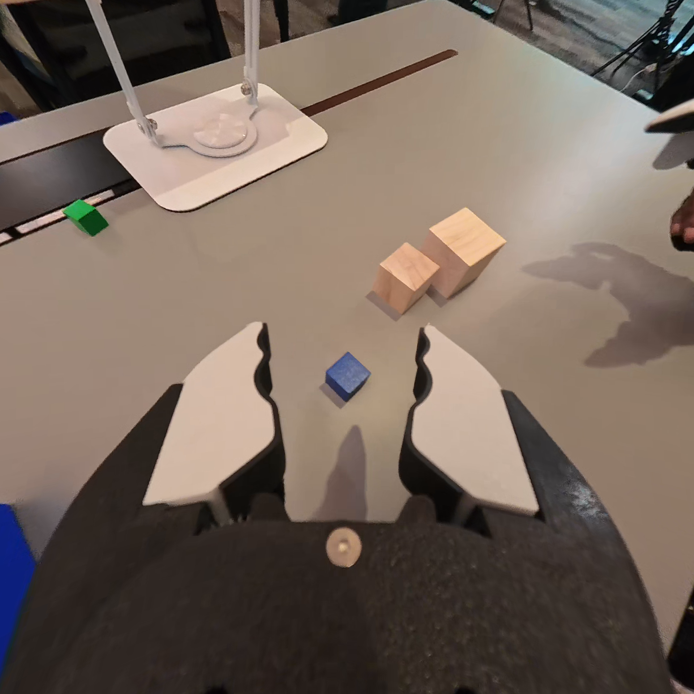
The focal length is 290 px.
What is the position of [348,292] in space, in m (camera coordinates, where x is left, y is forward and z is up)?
(-0.002, 0.283, 0.053)

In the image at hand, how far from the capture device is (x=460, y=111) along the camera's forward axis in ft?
1.41

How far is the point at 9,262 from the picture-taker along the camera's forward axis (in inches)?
10.34

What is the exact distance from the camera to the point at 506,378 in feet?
0.86

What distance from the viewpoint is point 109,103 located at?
1.199ft

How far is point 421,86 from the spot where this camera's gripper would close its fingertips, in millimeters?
511

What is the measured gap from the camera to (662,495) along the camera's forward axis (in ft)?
0.76

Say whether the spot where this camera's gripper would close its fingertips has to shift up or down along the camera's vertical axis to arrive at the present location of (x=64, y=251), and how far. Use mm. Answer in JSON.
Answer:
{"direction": "up", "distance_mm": 79}

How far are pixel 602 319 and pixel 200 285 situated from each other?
0.40 metres

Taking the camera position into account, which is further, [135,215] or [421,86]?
[421,86]

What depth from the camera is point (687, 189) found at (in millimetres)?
402

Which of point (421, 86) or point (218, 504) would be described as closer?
point (218, 504)

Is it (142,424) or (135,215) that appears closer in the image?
(142,424)

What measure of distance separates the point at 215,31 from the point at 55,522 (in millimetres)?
1237

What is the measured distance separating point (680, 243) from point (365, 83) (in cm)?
44.7

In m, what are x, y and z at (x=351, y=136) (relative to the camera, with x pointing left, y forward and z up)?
(-0.006, 0.383, 0.276)

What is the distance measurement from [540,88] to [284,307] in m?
0.58

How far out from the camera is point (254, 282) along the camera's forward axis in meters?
0.28

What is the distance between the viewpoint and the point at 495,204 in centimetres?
35.5

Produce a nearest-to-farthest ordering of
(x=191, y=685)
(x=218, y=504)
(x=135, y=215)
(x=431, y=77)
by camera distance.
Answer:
(x=191, y=685) → (x=218, y=504) → (x=135, y=215) → (x=431, y=77)

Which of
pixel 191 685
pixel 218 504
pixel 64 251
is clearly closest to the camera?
pixel 191 685

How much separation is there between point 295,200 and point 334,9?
297.6 centimetres

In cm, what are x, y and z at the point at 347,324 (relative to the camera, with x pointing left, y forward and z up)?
(-0.1, 26.9, 2.1)

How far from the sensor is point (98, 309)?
0.25 metres

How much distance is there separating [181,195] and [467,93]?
1.497ft

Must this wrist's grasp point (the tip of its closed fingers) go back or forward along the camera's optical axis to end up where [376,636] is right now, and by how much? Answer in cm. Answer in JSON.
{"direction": "back", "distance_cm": 10.3}

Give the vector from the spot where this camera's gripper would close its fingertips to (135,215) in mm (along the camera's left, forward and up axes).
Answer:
(215, 154, 124)
